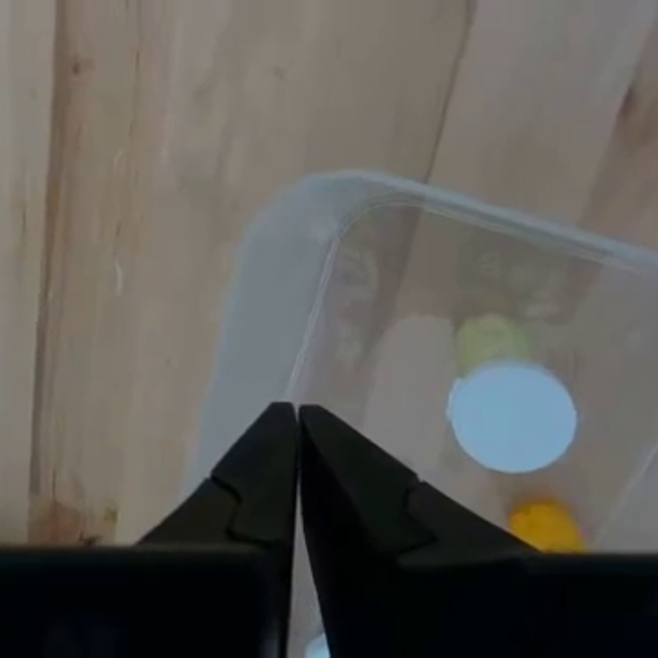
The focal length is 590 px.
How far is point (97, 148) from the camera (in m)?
0.220
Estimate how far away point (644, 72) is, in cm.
16.6
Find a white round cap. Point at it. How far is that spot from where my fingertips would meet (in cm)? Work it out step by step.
Where the fingertips would meet: pixel (303, 438), depth ~ 11.0 cm
White round cap: pixel (510, 403), depth ~ 13.9 cm
Forward = object depth - fingertip depth = 13.9 - 11.0 = 2.9 cm
Right of the fingertips ~ 5.2 cm
Down from the fingertips ~ -0.3 cm
Total distance = sqrt(forward**2 + right**2 + down**2) = sqrt(2.9**2 + 5.2**2 + (-0.3)**2) = 6.0 cm
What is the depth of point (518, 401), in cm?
13.8
